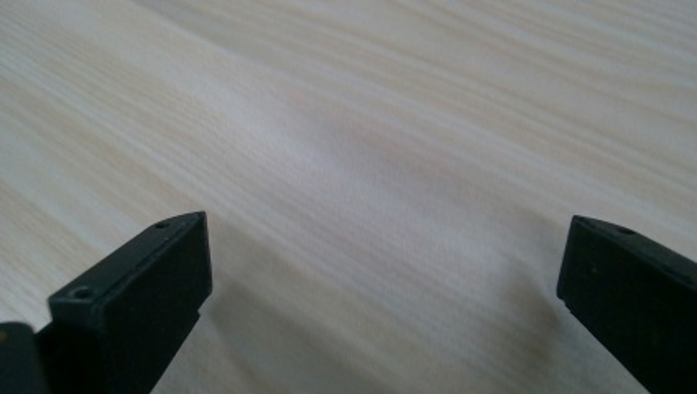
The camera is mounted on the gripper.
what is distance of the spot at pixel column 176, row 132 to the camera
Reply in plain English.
12.2 cm, roughly.
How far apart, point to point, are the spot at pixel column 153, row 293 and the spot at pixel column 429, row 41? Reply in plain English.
The distance is about 13.1 cm.
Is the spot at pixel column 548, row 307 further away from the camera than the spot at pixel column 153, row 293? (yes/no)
Yes.
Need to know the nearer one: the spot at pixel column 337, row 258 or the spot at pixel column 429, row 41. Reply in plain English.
The spot at pixel column 337, row 258 is nearer.
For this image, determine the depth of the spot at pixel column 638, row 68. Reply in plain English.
It's about 13.9 cm away.
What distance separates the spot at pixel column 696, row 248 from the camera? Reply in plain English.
10.9 cm or so.
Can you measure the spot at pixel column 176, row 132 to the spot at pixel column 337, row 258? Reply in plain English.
Looks like 7.1 cm.
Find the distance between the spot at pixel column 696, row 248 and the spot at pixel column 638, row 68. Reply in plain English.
Best guess: 7.4 cm.
